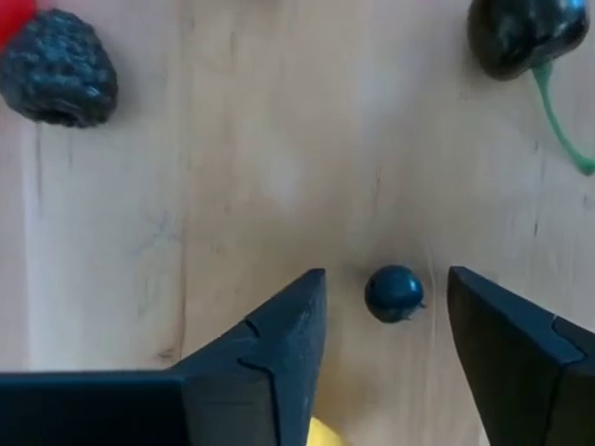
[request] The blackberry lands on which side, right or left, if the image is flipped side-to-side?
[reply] Right
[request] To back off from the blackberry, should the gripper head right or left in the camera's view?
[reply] Right
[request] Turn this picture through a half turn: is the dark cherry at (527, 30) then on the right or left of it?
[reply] Left
